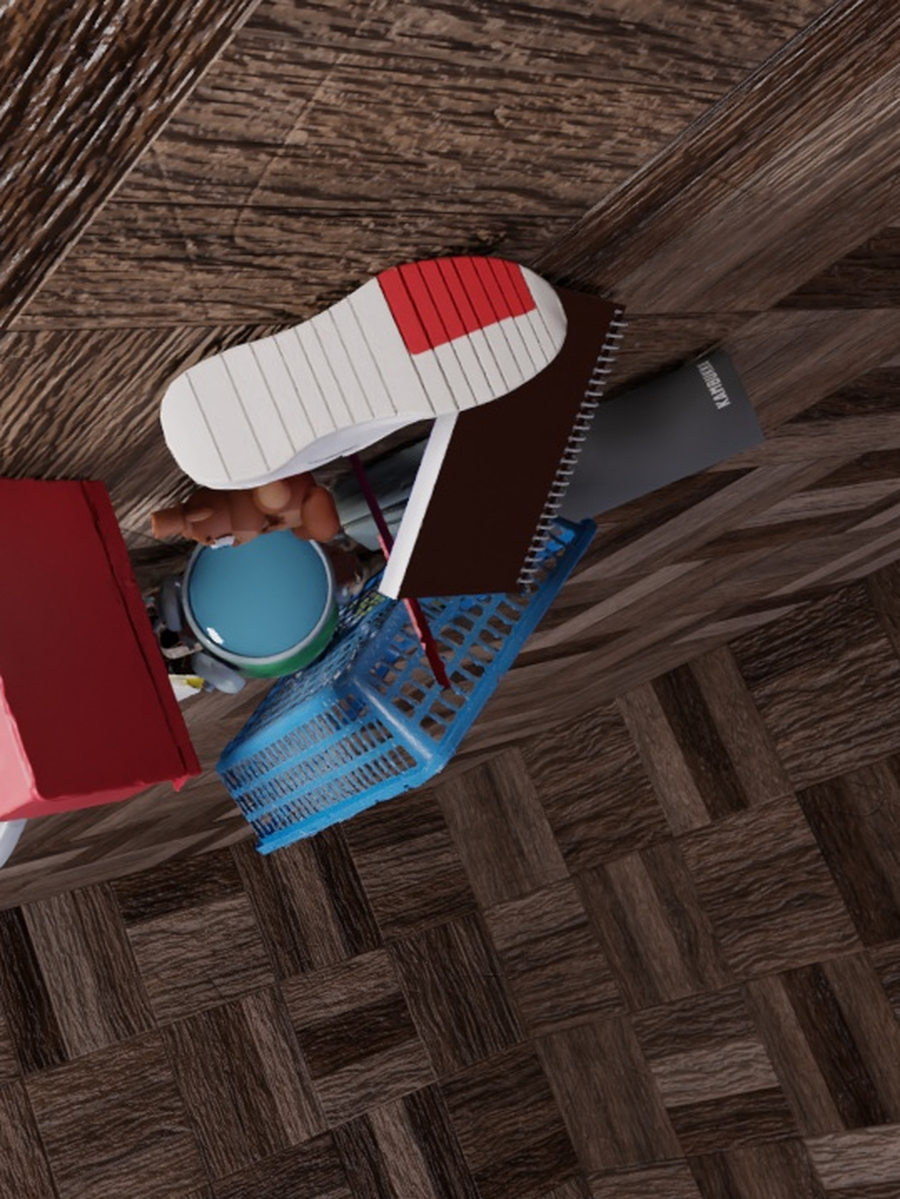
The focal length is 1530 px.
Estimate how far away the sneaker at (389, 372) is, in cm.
91.4
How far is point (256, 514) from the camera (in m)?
1.07
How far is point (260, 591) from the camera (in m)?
1.27
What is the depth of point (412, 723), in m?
1.20
